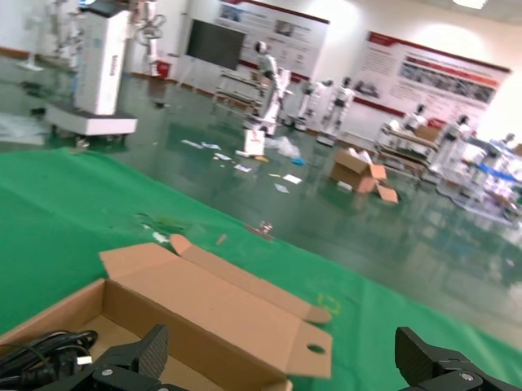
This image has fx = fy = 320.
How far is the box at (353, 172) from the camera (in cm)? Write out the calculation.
True size ≈ 57.4 cm
Endpoints: (334, 165), (377, 181)
Size in pixels = sqrt((377 - 334)^2 + (181 - 165)^2) = 46 px
Distance from the camera = focal length * true size / size in pixels = 320 * 57.4 / 46 = 399.3 cm
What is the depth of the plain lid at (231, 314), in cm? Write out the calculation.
True size ≈ 31.7 cm
Endpoints: (109, 251), (330, 366)
Size in pixels = sqrt((330 - 109)^2 + (366 - 251)^2) = 249 px
Distance from the camera = focal length * true size / size in pixels = 320 * 31.7 / 249 = 40.7 cm
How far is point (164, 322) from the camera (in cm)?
36.2
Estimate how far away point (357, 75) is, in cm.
612.3
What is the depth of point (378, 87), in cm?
603.4
